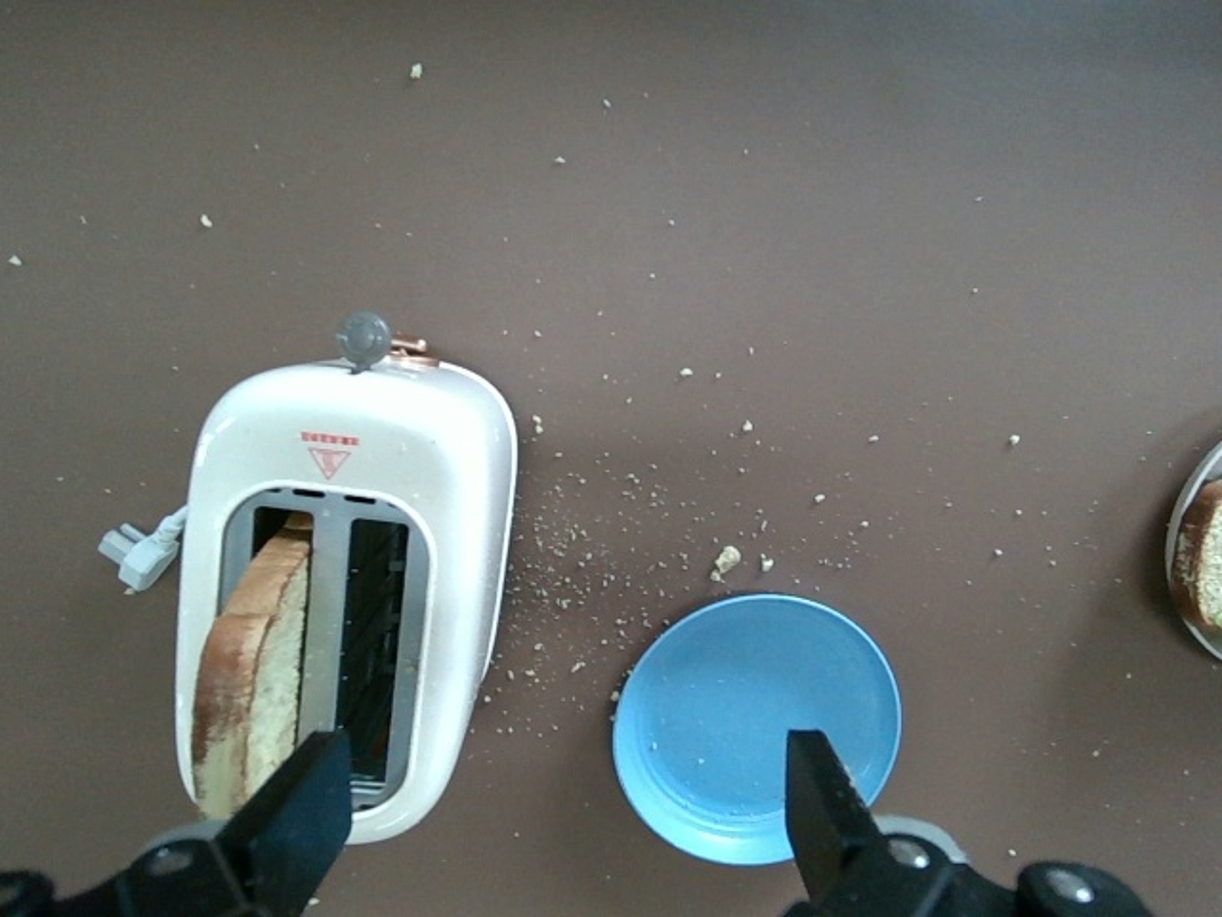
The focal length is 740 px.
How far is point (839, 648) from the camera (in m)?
0.502
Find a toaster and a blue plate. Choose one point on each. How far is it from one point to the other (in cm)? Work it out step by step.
Toaster: pixel (388, 444), depth: about 31.2 cm
Blue plate: pixel (757, 667), depth: about 50.8 cm
Offset across the image: about 24.2 cm
Depth offset = 50.8 - 31.2 = 19.6 cm
Distance = sqrt(offset across the image^2 + depth offset^2) = sqrt(24.2^2 + 19.6^2) = 31.1 cm
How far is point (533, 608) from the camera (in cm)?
49.8
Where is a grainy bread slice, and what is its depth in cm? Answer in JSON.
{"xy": [243, 734], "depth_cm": 25.9}
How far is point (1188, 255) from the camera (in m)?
0.489
